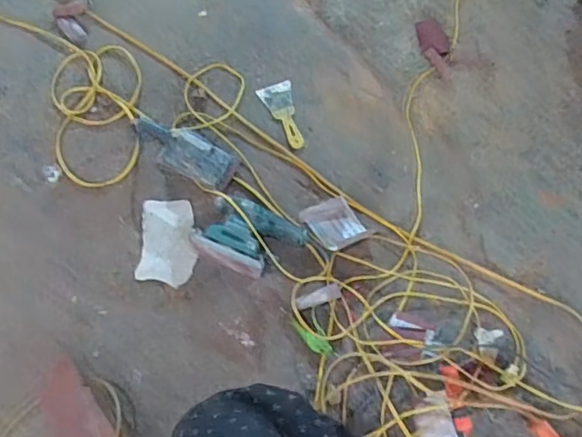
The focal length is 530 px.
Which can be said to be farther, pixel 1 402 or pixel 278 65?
pixel 278 65

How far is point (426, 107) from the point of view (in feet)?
4.621

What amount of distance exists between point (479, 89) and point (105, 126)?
1.002m

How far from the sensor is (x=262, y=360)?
122.8 centimetres

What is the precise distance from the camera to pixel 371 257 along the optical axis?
1267 mm

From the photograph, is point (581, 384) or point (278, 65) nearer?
point (581, 384)

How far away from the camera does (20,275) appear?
1310 millimetres

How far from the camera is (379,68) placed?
1447 millimetres

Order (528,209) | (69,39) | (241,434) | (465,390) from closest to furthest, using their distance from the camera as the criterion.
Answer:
(241,434) → (465,390) → (528,209) → (69,39)

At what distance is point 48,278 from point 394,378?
2.830 ft

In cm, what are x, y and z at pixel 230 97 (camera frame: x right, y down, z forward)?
(-16.4, -32.9, 143.2)

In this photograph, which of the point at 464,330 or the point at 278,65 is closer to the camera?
the point at 464,330

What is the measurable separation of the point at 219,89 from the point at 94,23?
16.46 inches

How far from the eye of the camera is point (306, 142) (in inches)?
54.83

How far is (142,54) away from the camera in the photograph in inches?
58.02

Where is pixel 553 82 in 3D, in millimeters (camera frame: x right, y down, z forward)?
(706, -364, 1418)

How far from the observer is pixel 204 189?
4.334ft

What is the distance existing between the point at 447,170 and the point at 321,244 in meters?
0.384

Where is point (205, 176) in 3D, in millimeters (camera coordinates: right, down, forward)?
(-209, -104, 1296)

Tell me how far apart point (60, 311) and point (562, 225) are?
124.7cm

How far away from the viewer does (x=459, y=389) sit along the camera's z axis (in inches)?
44.83

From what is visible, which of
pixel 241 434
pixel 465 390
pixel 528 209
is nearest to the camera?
pixel 241 434

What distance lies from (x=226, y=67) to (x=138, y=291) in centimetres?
65.1
